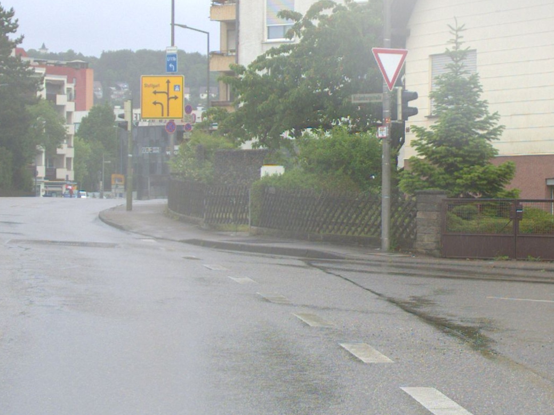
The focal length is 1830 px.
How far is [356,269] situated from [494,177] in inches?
222

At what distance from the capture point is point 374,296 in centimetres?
2113

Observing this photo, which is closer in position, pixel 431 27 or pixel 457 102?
pixel 457 102

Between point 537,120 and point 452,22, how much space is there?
364 cm

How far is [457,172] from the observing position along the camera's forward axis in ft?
105

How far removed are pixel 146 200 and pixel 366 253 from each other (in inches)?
833

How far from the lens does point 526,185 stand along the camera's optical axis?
35535 mm

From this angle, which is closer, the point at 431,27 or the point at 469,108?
the point at 469,108

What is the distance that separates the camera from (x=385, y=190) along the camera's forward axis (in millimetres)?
36543

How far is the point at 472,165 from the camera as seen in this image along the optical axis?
32.2 metres

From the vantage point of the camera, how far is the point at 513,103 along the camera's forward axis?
36.0 m

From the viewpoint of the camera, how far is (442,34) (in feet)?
126

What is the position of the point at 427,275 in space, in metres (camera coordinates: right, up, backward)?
(2.13, -0.95, -25.78)

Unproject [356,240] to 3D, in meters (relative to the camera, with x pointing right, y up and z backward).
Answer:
(1.43, -0.59, -32.83)

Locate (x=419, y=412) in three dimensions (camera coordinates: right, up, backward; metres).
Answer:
(0.89, -1.28, -11.46)

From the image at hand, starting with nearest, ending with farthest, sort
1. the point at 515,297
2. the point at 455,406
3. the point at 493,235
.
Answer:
the point at 455,406
the point at 515,297
the point at 493,235

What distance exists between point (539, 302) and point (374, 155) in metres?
16.0

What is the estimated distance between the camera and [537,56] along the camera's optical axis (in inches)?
1389

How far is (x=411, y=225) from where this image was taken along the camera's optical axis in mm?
31978

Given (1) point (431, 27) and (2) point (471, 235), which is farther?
(1) point (431, 27)

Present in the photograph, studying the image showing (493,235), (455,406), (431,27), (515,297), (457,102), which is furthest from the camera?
(431,27)

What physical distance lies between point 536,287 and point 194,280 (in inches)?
172

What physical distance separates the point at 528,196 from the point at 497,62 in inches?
207
